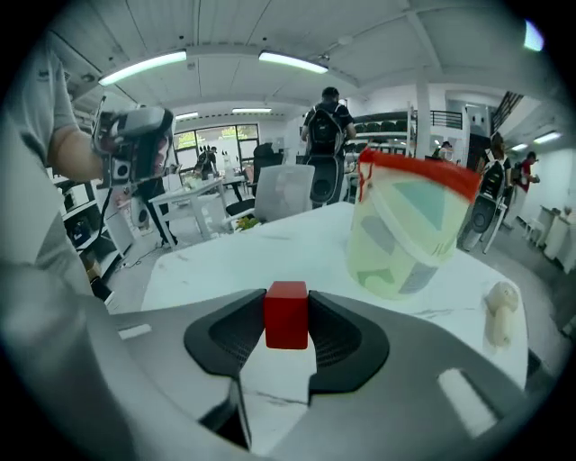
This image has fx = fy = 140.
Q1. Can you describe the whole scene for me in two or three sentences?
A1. In the foreground, a gripper with black fingertips pinches a red block over a white table, where a translucent, patterned tub with a red rim stands near a small pale object. Behind it is a bright room with desks, chairs, shelves and several people, one of them wearing a backpack. At the left, someone's hand is holding up a dark device.

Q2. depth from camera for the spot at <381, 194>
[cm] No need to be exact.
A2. 14 centimetres.

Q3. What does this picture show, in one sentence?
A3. A gripper holds a small red block above a white table in a busy indoor workspace, seen through a fisheye lens.

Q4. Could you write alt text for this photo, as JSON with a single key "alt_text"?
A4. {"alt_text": "Fisheye view of a gripper holding a red block over a white table with a red-rimmed tub, with people and desks in the room behind"}

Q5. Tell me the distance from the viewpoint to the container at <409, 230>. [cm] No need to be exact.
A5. 12 centimetres.

